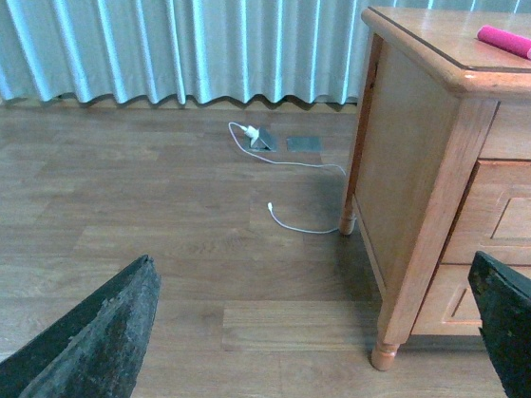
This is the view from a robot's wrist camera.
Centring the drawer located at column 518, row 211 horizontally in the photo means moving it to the left.
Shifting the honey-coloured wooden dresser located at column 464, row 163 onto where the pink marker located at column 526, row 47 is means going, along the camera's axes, 52 mm to the right, 114 mm up and 22 mm back.
